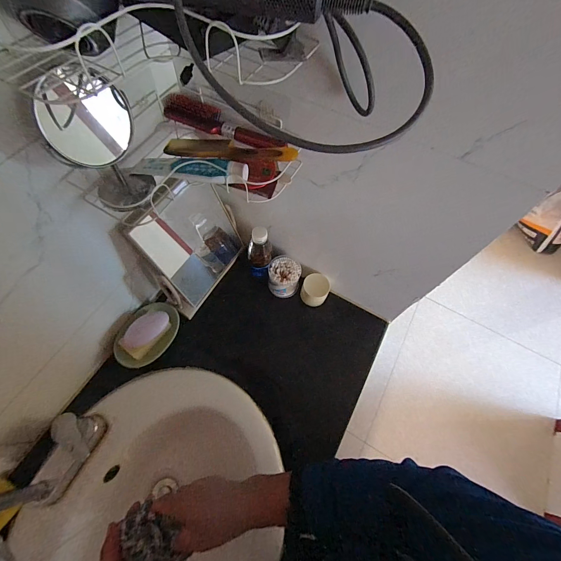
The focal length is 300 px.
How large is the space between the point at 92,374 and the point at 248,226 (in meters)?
0.462

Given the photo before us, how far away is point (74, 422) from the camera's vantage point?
1.649ft

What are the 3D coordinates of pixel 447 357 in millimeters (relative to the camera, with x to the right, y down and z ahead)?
(821, 376, 1492)

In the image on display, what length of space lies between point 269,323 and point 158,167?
41.9 cm

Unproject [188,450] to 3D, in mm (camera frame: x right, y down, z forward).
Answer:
(-200, 368, 655)

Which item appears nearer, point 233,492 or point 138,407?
point 233,492

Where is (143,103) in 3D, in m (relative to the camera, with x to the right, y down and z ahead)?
(-0.196, -0.255, 0.410)

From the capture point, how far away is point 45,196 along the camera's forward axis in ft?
1.183

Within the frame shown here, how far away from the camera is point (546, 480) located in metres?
1.262

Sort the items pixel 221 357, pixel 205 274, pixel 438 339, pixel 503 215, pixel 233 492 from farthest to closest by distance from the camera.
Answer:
pixel 438 339 > pixel 205 274 > pixel 221 357 > pixel 233 492 > pixel 503 215

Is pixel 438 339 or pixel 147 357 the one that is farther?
pixel 438 339

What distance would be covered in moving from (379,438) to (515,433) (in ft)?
2.030

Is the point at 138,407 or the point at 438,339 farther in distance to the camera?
the point at 438,339

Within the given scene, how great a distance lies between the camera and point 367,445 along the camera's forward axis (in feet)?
4.266

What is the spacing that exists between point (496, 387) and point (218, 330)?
4.741ft

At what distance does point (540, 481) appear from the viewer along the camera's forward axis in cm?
126.0

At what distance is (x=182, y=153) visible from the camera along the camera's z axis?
0.439 meters

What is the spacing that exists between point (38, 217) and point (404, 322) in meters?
1.519

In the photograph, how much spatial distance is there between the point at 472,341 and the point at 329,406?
1261mm

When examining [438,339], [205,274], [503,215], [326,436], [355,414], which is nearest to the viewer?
[503,215]

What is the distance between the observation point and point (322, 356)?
2.230ft

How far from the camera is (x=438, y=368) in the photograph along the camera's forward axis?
1474 millimetres

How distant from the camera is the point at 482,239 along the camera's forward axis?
0.403 metres
